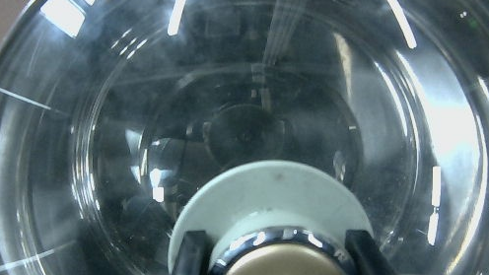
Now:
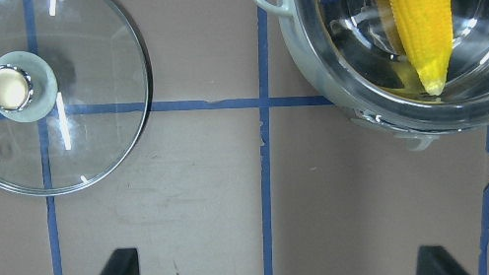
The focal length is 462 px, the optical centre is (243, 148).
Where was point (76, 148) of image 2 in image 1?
out of view
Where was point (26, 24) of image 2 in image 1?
out of view
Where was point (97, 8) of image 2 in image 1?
out of view
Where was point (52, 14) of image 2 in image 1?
out of view
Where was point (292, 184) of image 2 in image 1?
out of view
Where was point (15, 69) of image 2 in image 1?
out of view
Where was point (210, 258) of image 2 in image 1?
out of view
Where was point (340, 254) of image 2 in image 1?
out of view
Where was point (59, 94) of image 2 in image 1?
out of view
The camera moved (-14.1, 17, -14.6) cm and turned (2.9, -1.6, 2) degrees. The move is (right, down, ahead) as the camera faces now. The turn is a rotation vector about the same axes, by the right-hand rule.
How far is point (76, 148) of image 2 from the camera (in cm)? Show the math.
In image 1: out of view, so can't triangulate
Estimated depth ≈ 49.8 cm
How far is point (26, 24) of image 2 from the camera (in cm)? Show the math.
In image 1: out of view, so can't triangulate
Estimated depth ≈ 47.6 cm
